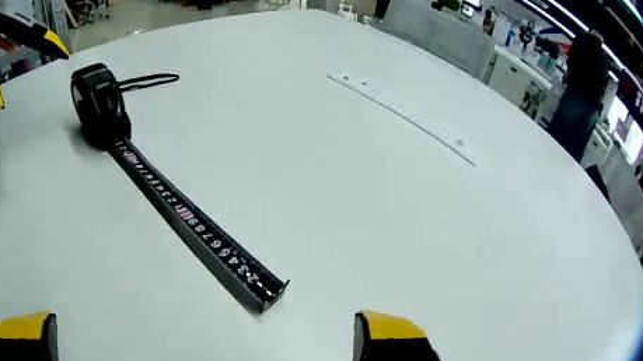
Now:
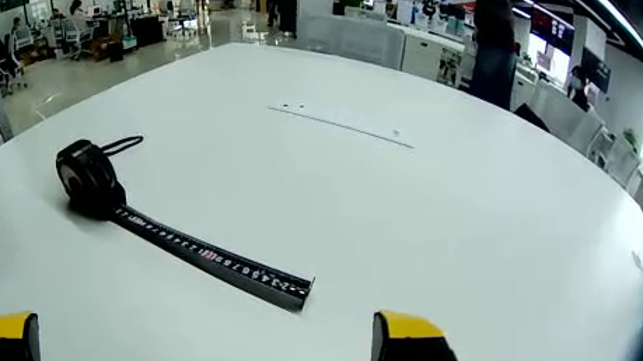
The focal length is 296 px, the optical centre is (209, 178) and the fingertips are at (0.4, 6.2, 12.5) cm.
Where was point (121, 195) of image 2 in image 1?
[126, 128]
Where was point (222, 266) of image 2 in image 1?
[191, 231]
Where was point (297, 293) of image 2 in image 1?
[263, 292]
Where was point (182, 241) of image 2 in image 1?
[165, 190]
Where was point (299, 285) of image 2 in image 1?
[268, 283]
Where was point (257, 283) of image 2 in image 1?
[221, 264]
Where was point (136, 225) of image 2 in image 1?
[127, 162]
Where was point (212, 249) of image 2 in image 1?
[190, 208]
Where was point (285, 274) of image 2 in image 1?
[257, 263]
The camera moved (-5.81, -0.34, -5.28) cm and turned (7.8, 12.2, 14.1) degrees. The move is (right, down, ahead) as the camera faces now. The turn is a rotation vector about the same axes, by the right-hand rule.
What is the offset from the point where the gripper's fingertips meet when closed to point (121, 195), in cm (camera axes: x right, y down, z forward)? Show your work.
In image 1: (126, 128)
Lens distortion: small
Without the rotation = (126, 128) rotated by (-7.8, -12.2, -14.1) degrees = (48, 197)
Disparity in x = 48 - 121 = -73 px
Pixels from centre = 48 - 209 = -161 px
Depth = (focal length * move right - pixels from centre * move ahead) / disparity = (296 * (-5.81) - (-161) * (-5.28)) / (-73) = (-1719.76 - 850.08) / (-73) = -2569.84 / (-73) = 35.2 cm
Right of the camera ~ -10.8 cm
Down from the camera ~ 2.1 cm
Offset = (right, down, depth) - fingertips = (-10.8, 2.1, 35.2) - (0.4, 6.2, 12.5) = (-11.2, -4.1, 22.7) cm
Is that point where the fingertips would close? no
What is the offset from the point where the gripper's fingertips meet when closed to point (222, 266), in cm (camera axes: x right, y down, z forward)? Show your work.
In image 1: (191, 231)
Lens distortion: small
Without the rotation = (191, 231) rotated by (-7.8, -12.2, -14.1) degrees = (144, 287)
Disparity in x = 144 - 222 = -78 px
Pixels from centre = 144 - 209 = -65 px
Depth = (focal length * move right - pixels from centre * move ahead) / disparity = (296 * (-5.81) - (-65) * (-5.28)) / (-78) = (-1719.76 - 343.2) / (-78) = -2062.96 / (-78) = 26.4 cm
Right of the camera ~ 1.2 cm
Down from the camera ~ 8.1 cm
Offset = (right, down, depth) - fingertips = (1.2, 8.1, 26.4) - (0.4, 6.2, 12.5) = (0.8, 1.9, 13.9) cm
Is that point where the fingertips would close? no
